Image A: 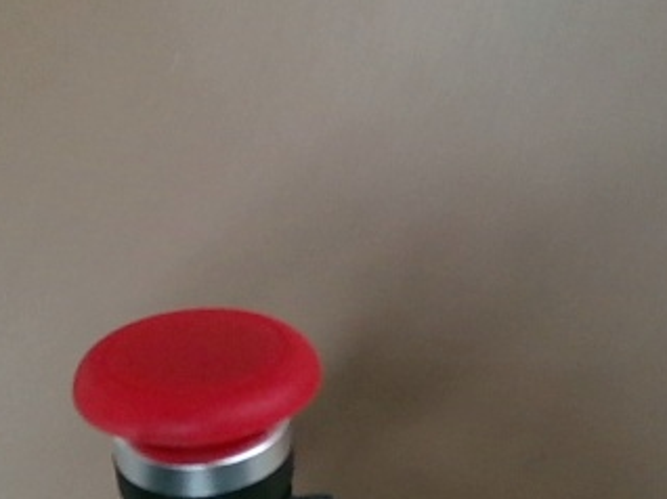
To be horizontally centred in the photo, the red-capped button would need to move right.
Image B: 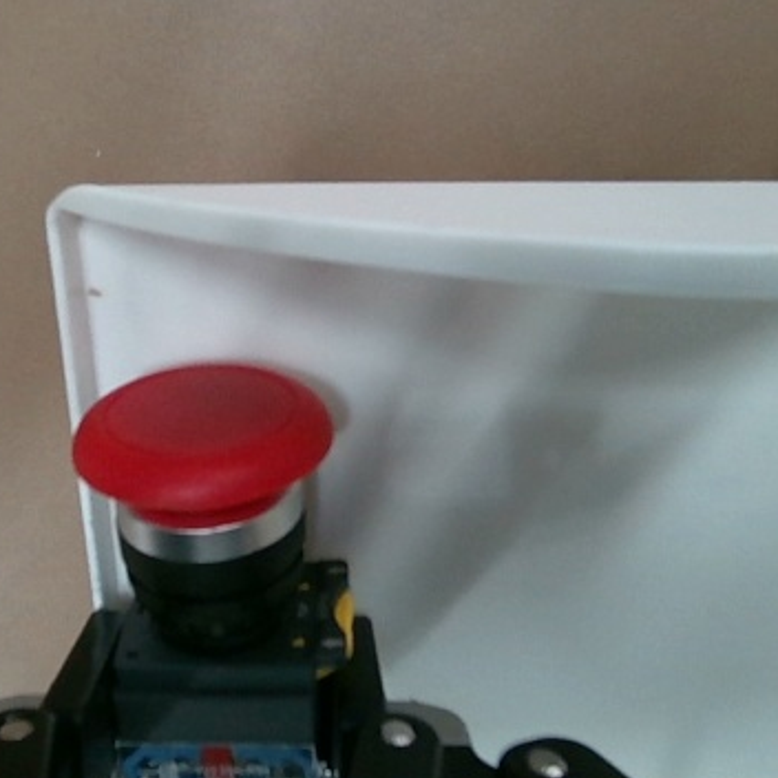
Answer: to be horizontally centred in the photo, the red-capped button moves right.
